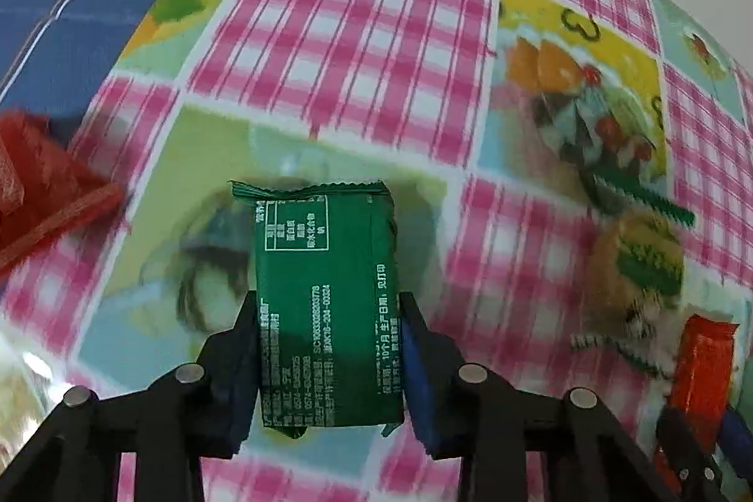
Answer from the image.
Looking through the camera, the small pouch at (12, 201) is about 10.5 cm away.
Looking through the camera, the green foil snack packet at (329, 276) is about 10.5 cm away.
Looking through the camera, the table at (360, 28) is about 15.9 cm away.
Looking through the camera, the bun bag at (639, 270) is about 11.0 cm away.
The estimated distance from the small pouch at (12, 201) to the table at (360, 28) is 16.2 cm.
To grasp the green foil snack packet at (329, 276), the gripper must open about 3.9 cm.
